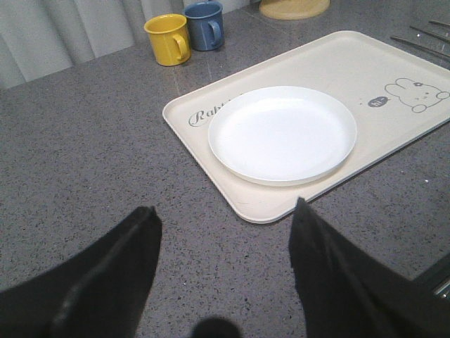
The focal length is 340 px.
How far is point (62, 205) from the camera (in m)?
0.41
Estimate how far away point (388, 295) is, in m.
0.07
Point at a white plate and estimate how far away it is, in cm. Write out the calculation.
Position in the image: (283, 135)
Edges: (208, 135), (356, 135)
Size in pixels = 356 - 208 = 148 px
Actual size ≈ 18.1 cm
Depth = focal length · actual size / size in pixels = 340 · 18.1 / 148 = 41.6 cm
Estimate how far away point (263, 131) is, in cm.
45.6
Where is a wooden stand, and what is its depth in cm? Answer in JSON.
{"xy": [286, 13], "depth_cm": 71.5}
